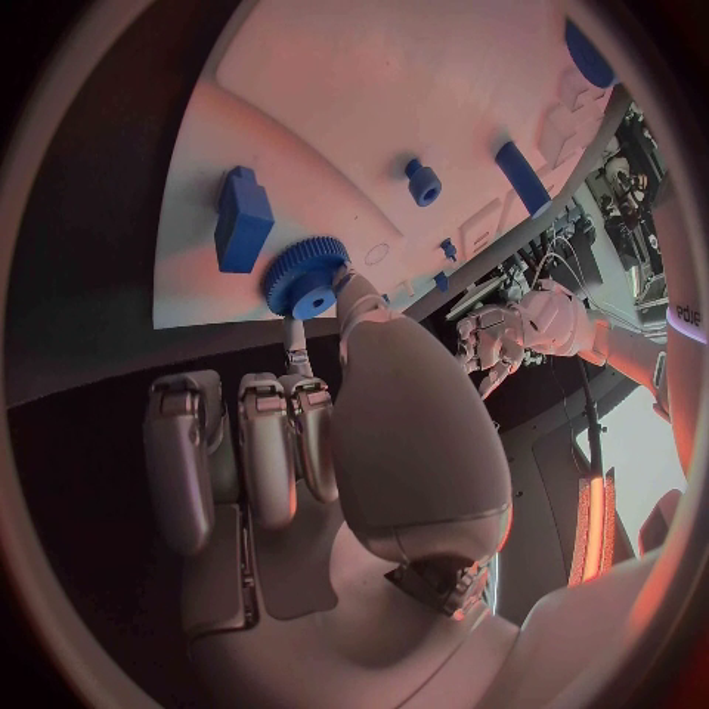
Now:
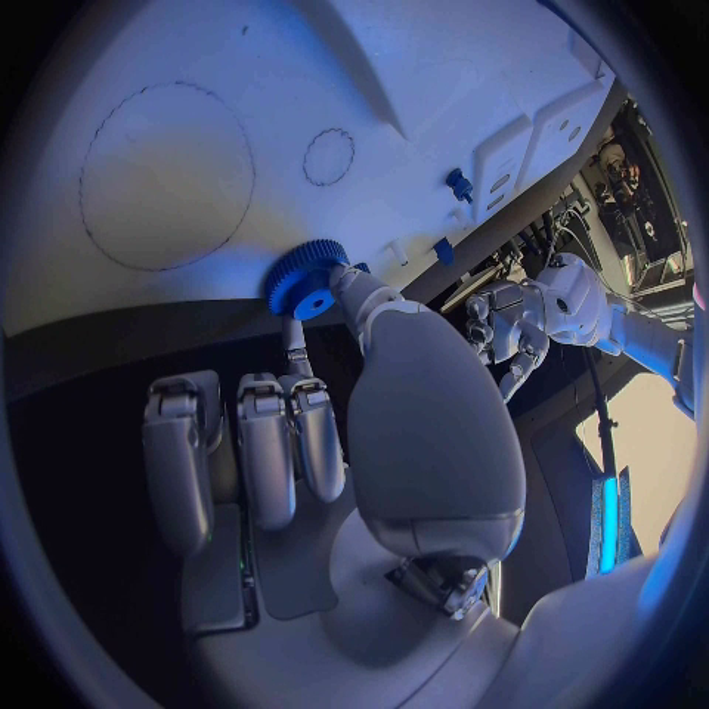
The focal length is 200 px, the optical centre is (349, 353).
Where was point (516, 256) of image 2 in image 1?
[518, 268]
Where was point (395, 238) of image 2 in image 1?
[405, 278]
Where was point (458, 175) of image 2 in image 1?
[448, 242]
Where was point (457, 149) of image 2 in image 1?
[444, 231]
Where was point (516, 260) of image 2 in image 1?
[519, 272]
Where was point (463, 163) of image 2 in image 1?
[451, 235]
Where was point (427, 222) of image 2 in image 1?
[427, 267]
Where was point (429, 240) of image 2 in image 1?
[429, 274]
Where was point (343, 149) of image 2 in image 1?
[381, 249]
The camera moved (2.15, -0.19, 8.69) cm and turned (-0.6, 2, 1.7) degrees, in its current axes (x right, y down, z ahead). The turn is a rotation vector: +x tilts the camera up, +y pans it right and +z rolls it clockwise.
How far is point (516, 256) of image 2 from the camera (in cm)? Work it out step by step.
Same point in image 1: (518, 268)
Lens distortion: too large to triangulate
Estimated depth ≈ 93.9 cm
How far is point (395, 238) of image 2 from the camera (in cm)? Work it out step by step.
Same point in image 1: (405, 278)
Lens distortion: too large to triangulate
Estimated depth ≈ 15.7 cm
